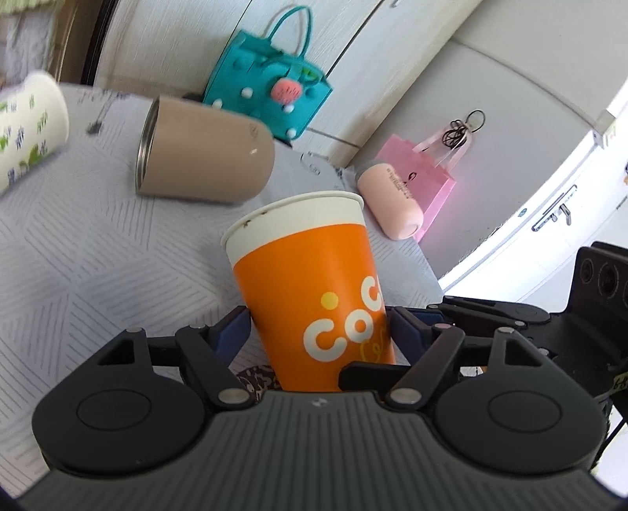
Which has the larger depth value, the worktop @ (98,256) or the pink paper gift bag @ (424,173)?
the pink paper gift bag
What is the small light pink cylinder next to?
It is next to the pink bag.
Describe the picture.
A black gripper holds an orange and white cup over a grey patterned surface, with a brown cylinder lying on its side, another cup, and teal and pink bags nearby.
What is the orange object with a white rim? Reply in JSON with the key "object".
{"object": "paper cup"}
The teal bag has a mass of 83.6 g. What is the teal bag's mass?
The teal bag's mass is 83.6 g.
